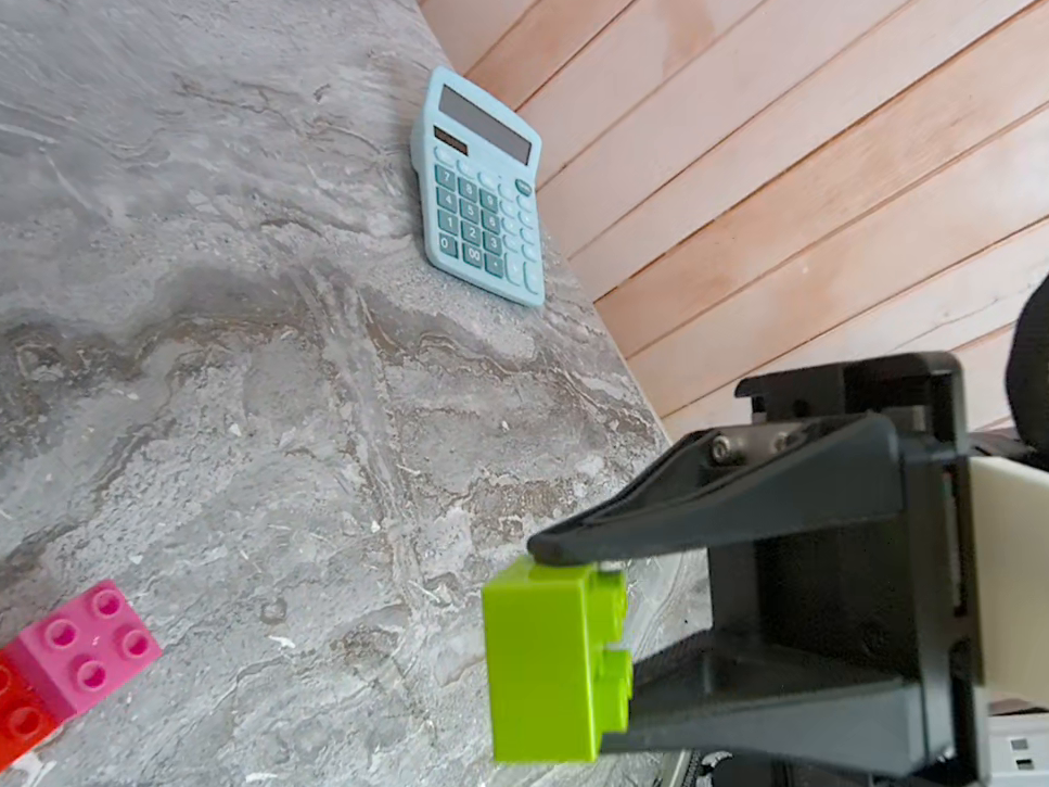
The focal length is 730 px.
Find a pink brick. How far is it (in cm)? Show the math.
Position in the image: (90, 645)
Endpoints: (55, 611), (113, 691)
Size in pixels = sqrt((113 - 55)^2 + (691 - 611)^2) = 99 px
True size: about 3.1 cm
Distance = focal length * true size / size in pixels = 730 * 3.1 / 99 = 22.9 cm
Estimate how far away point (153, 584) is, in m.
0.301
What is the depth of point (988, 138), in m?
0.560
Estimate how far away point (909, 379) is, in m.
0.173
